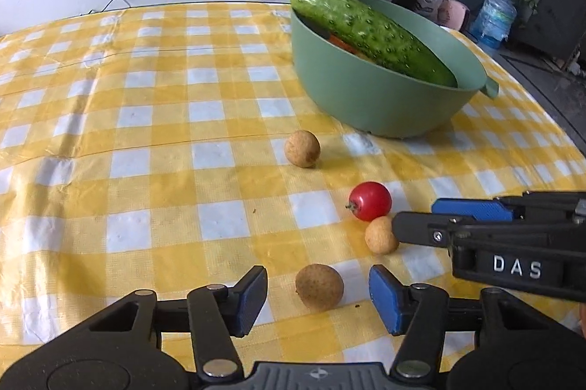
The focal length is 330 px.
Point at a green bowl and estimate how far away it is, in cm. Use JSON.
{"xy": [361, 94], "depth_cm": 24.0}
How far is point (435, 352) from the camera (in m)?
0.07
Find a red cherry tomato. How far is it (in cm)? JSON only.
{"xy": [370, 201], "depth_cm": 21.9}
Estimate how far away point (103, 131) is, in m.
0.22
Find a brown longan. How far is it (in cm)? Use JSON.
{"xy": [319, 287], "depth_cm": 17.0}
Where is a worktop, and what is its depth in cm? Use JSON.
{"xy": [139, 165], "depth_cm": 21.4}
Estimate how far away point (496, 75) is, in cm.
51.2
